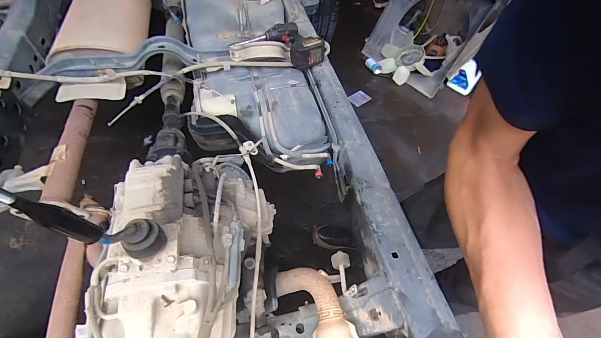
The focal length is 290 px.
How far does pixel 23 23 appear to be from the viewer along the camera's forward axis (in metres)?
1.036

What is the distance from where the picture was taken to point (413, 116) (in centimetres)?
186.7

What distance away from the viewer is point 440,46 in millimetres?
2110

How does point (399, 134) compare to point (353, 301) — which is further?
point (399, 134)

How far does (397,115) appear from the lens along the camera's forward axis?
1.850 m

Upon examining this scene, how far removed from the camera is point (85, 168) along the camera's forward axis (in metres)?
1.341

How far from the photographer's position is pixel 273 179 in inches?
53.13

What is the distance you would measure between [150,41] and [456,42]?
2074mm

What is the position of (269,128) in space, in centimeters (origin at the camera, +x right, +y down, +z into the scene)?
(-10.0, -13.3, 94.2)

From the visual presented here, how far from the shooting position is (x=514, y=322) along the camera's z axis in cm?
25.9

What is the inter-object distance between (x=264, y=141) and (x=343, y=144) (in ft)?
0.816

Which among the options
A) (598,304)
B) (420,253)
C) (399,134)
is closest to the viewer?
(598,304)

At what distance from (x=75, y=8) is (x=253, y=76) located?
76.7 centimetres

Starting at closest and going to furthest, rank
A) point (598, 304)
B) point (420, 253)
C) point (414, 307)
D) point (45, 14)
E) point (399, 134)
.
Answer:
point (598, 304) → point (414, 307) → point (420, 253) → point (45, 14) → point (399, 134)

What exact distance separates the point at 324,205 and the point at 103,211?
890mm

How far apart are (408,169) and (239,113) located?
1.053 metres

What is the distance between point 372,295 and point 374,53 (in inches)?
82.15

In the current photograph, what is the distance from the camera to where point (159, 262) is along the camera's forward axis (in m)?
0.485

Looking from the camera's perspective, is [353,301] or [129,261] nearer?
[129,261]

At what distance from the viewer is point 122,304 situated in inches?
18.10

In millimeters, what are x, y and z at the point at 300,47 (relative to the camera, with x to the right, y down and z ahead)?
(1, -421, 996)

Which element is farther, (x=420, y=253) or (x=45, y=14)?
(x=45, y=14)

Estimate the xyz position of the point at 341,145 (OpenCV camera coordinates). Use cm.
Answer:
(13.1, -7.5, 90.9)
